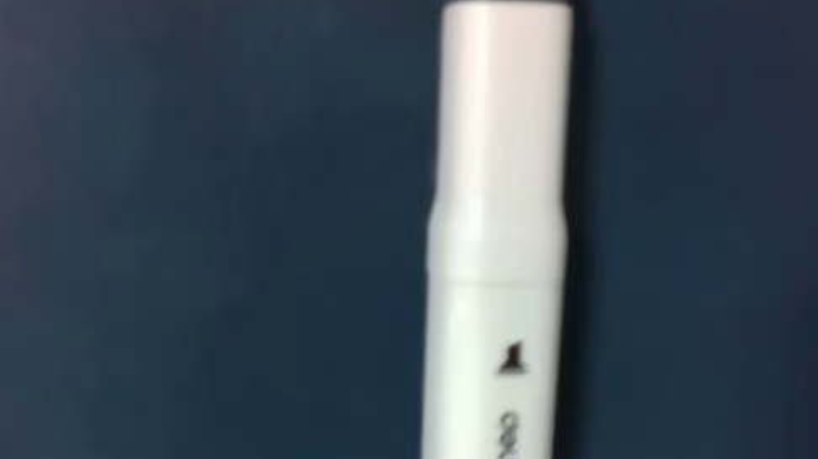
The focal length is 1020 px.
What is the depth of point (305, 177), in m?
0.132
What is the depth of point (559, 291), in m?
0.124
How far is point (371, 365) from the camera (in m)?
0.140
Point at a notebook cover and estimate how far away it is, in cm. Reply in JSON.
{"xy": [170, 308], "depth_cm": 13.8}
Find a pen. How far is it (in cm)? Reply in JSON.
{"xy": [497, 394], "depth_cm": 12.2}
